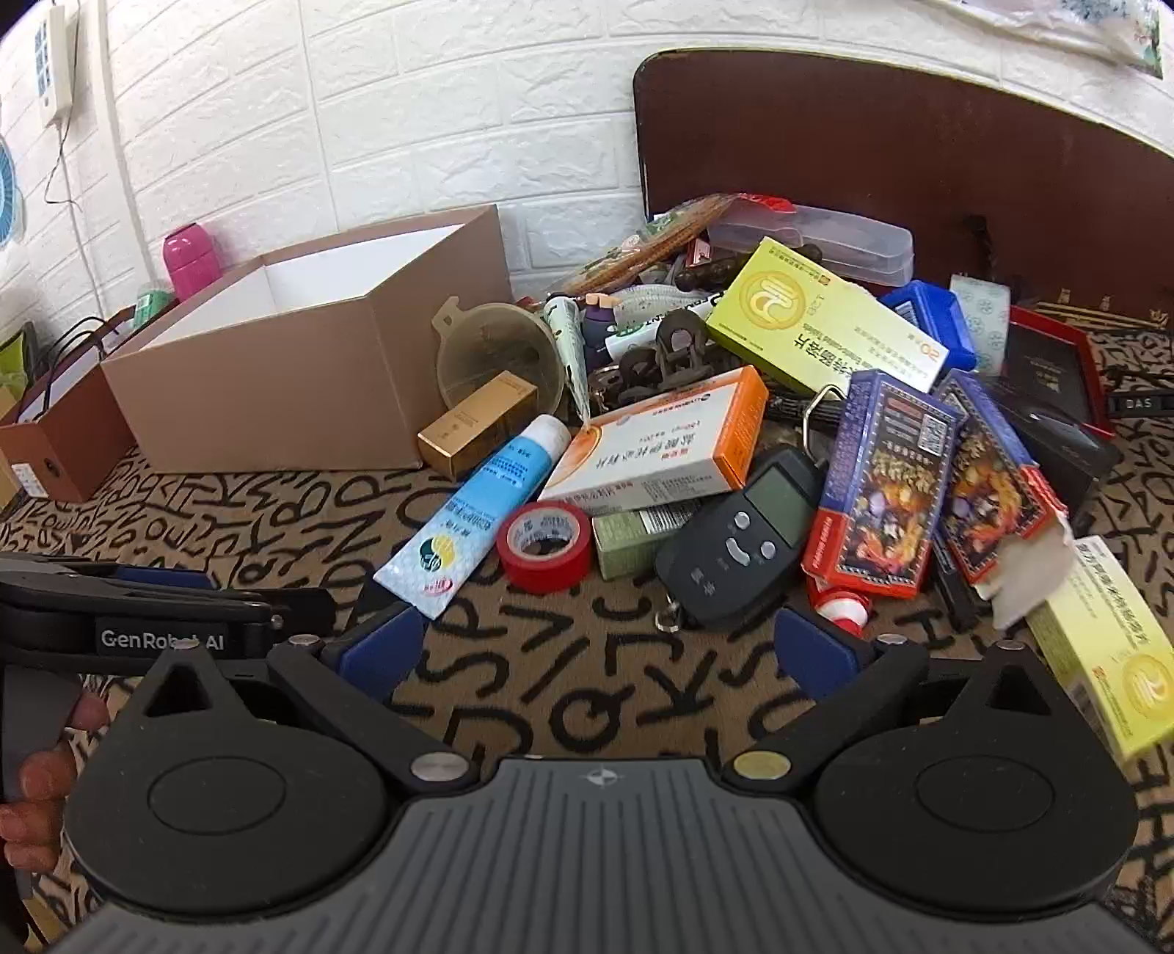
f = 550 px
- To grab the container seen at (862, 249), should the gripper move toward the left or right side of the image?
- Right.
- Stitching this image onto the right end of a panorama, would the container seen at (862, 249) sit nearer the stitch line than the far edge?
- No.
